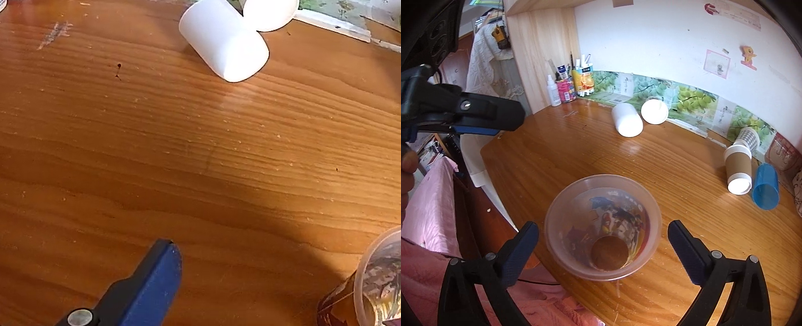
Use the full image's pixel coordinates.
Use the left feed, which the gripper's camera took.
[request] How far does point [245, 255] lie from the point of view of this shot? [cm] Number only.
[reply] 28.6
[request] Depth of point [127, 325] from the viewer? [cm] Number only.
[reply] 8.4
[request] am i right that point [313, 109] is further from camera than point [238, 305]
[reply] yes
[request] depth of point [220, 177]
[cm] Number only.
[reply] 32.2
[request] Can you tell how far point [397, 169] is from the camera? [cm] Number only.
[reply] 33.6
